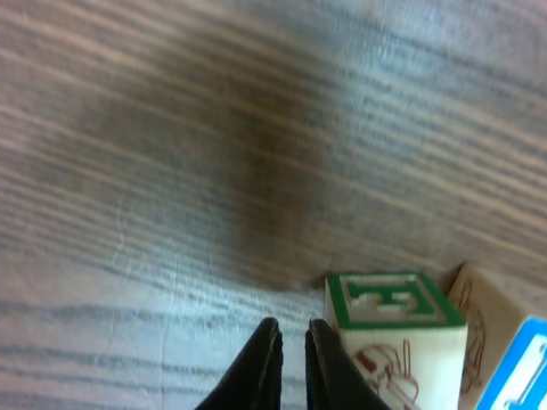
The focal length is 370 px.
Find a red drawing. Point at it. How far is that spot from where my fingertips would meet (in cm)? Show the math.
Where the fingertips would meet: at (291, 339), depth: about 9.5 cm
Red drawing: at (479, 339), depth: about 9.5 cm
Forward = object depth - fingertip depth = 9.5 - 9.5 = 0.0 cm
Right of the fingertips: about 4.8 cm
Down from the fingertips: about 0.0 cm
Distance = sqrt(forward^2 + right^2 + down^2) = sqrt(0.0^2 + 4.8^2 + 0.0^2) = 4.8 cm
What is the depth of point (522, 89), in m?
0.097
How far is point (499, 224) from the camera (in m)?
0.107
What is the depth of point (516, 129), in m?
0.100
